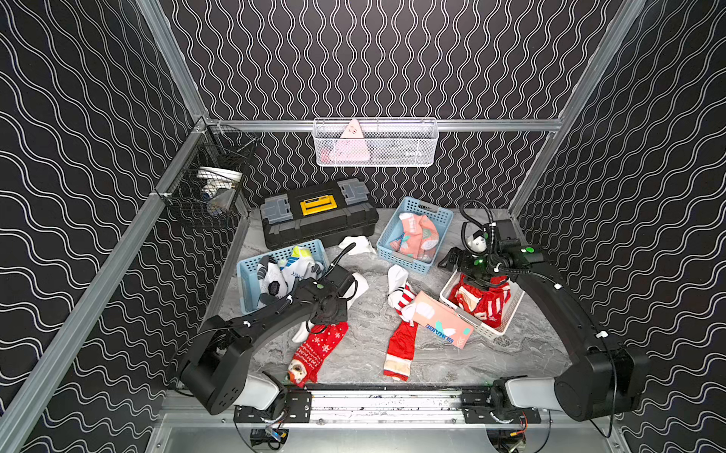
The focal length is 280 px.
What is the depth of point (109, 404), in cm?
60.1
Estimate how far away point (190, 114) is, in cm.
89.9
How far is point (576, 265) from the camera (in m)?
0.874
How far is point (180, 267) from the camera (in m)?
0.847
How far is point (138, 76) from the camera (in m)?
0.675
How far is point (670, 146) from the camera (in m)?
0.605
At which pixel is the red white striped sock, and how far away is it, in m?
(399, 354), 0.844 m
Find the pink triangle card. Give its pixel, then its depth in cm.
(351, 145), 91.3 cm
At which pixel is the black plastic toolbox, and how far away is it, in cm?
(342, 208), 98.6 cm
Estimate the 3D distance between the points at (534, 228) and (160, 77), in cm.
135.1
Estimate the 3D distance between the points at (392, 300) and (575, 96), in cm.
85.4
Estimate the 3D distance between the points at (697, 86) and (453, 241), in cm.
71.5
